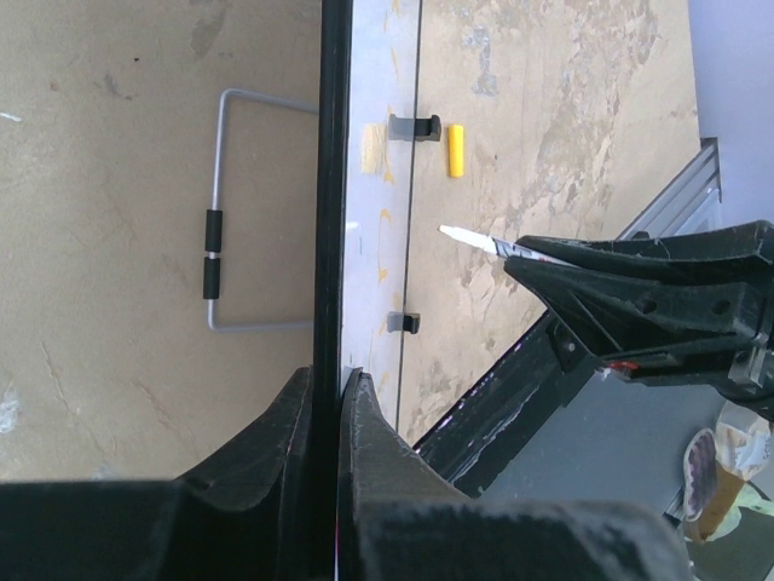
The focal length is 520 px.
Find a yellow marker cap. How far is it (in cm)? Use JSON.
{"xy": [455, 132], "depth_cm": 42.5}
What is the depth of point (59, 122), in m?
0.273
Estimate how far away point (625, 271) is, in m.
0.272
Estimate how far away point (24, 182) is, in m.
0.270
